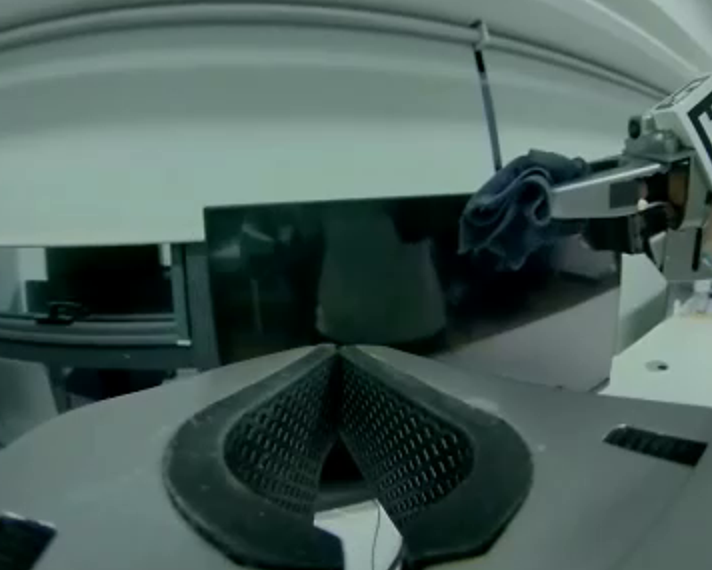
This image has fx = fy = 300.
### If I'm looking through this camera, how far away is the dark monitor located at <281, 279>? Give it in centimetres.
27.8 centimetres, roughly.

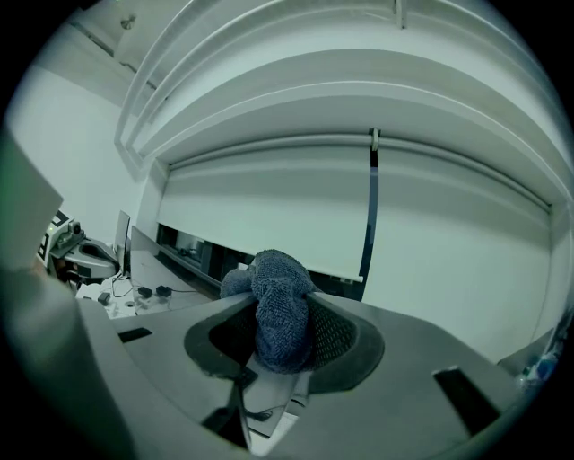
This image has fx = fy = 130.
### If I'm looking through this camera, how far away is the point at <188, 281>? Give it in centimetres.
87.0 centimetres, roughly.

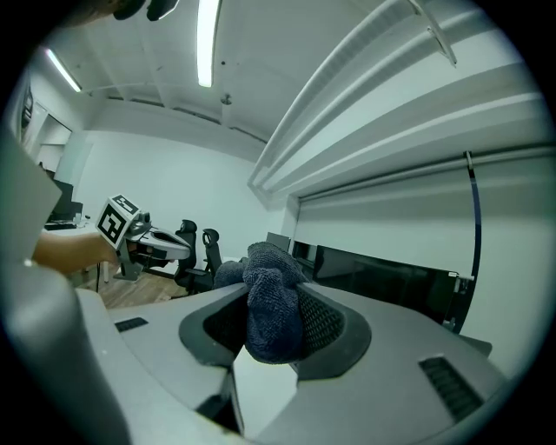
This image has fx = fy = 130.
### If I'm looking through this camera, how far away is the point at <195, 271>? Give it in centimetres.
131.8 centimetres, roughly.

